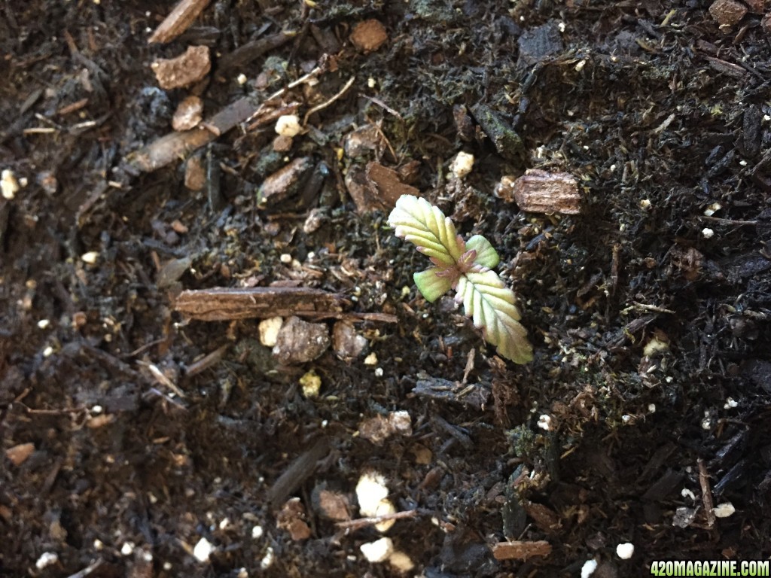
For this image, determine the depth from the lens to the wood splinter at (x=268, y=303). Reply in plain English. Looking through the camera, the wood splinter at (x=268, y=303) is about 18.1 centimetres away.
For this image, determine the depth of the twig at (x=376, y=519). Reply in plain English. Looking through the camera, the twig at (x=376, y=519) is about 17.8 centimetres away.
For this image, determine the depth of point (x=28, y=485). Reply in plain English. Looking through the camera, point (x=28, y=485) is about 20.3 centimetres away.
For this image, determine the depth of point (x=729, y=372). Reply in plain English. Looking through the camera, point (x=729, y=372) is about 15.9 centimetres away.
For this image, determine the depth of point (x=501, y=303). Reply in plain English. Looking through the camera, point (x=501, y=303) is about 16.0 centimetres away.
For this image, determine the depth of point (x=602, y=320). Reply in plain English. Looking through the camera, point (x=602, y=320) is about 16.5 centimetres away.
